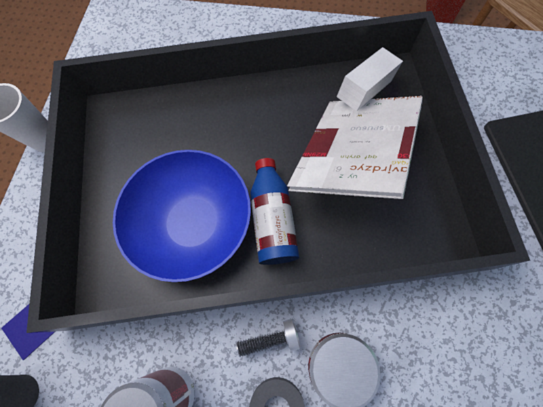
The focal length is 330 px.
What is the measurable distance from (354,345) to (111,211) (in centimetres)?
39.7

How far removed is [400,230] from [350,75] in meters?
0.238

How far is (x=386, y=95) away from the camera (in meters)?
0.562

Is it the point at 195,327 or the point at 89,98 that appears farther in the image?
the point at 89,98

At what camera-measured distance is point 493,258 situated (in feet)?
1.303

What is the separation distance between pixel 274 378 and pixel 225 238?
194 millimetres

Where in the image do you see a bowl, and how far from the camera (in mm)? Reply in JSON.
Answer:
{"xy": [181, 216], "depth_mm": 500}

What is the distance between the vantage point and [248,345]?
16.54 inches

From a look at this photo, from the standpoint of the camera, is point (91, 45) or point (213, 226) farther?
point (91, 45)

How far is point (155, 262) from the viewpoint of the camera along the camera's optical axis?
457 mm

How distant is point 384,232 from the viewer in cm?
48.5

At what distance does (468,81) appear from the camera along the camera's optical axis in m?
0.569

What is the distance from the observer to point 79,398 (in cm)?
43.0

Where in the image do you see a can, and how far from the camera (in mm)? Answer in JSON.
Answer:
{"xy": [344, 370], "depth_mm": 399}

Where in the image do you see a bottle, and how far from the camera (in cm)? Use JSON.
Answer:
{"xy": [273, 216], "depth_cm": 44.1}

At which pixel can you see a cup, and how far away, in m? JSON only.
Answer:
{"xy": [22, 118], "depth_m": 0.473}

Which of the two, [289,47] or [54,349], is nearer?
[54,349]

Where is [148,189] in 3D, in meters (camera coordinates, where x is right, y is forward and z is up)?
(-0.182, 0.491, 0.021)

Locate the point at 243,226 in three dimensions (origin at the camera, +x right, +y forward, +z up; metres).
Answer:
(-0.039, 0.456, -0.032)

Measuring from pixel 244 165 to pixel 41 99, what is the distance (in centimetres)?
147.2

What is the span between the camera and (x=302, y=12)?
633 millimetres
